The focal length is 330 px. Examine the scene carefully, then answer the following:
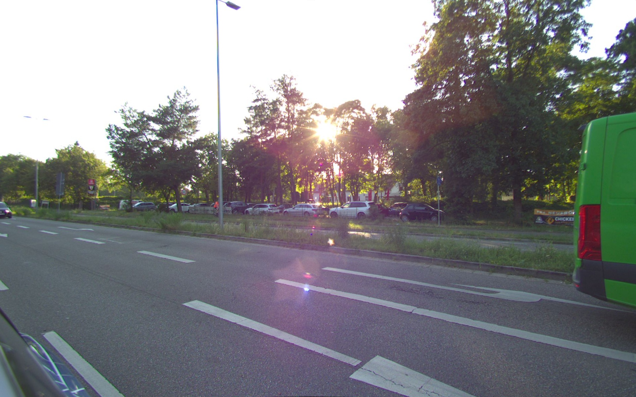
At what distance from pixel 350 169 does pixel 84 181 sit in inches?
2254

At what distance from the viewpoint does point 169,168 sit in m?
36.7

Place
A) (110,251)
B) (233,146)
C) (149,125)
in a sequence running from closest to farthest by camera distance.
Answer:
1. (110,251)
2. (149,125)
3. (233,146)

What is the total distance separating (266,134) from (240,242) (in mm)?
40737

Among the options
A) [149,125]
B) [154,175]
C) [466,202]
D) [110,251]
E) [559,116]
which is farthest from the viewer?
[149,125]

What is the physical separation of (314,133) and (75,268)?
41.5m

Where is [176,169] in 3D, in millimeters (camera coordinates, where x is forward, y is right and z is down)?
(37297, -15396, -3063)

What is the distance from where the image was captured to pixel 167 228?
1586cm

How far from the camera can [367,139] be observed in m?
45.7

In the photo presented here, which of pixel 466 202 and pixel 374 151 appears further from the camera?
pixel 374 151

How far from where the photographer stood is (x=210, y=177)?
2682 inches

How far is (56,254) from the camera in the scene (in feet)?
32.0

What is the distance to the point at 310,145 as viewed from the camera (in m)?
43.9

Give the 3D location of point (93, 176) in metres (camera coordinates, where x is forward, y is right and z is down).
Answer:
(68.28, -45.36, -4.23)

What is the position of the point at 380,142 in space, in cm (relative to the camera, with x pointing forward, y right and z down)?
(4807, 973, -780)

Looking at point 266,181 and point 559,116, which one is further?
point 266,181

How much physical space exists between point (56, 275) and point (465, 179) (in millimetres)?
23386

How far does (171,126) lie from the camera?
3970 centimetres

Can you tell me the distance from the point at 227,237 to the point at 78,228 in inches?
521

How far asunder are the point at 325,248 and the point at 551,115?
16.2 metres

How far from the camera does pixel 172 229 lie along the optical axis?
15.3m

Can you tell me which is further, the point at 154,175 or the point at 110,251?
the point at 154,175

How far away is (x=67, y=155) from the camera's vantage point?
219 feet
